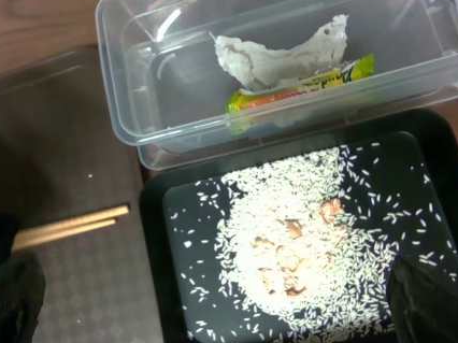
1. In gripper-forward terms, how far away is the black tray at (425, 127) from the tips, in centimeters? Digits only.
21.8
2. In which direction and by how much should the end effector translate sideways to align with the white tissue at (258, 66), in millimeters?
right: 43
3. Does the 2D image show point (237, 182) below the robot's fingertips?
no
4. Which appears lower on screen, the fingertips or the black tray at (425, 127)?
the fingertips
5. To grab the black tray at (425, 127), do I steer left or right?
right
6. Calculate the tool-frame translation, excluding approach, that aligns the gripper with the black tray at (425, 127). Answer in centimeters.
right: 18.7, down: 3.1
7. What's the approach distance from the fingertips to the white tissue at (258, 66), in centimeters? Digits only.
26.5
